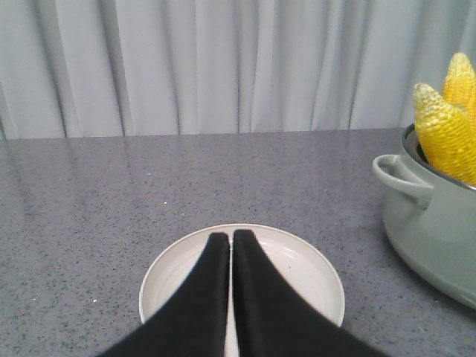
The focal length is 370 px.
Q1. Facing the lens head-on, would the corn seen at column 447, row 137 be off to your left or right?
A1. left

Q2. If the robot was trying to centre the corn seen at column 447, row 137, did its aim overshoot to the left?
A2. yes

